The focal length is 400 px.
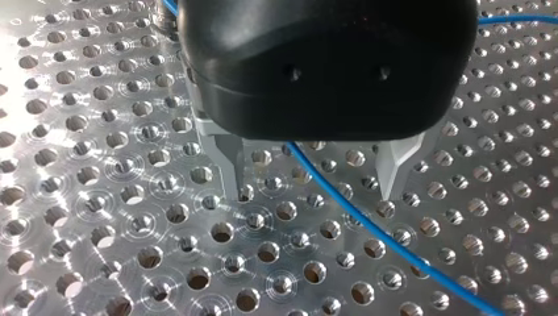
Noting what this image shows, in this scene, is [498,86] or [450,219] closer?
[450,219]

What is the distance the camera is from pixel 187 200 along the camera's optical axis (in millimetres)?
167

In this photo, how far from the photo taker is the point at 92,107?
0.184 metres

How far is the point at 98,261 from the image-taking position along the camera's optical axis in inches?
5.90

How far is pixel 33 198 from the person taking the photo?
6.24 inches

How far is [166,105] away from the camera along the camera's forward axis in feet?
0.625

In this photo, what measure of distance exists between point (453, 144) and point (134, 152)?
0.154 metres

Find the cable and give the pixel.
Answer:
(342, 203)

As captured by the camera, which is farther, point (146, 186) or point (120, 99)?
point (120, 99)

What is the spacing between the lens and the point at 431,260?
0.169 meters

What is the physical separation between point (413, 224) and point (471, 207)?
0.033 m

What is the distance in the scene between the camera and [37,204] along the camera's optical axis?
0.158 meters

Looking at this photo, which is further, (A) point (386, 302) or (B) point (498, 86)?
(B) point (498, 86)

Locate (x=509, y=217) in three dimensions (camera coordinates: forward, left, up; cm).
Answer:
(18.6, -10.5, -2.2)

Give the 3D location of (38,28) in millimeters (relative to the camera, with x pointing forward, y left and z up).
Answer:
(203, 124, 72)

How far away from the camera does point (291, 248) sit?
0.535 feet

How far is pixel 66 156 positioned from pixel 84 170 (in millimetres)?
11

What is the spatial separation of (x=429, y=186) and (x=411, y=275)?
0.046m
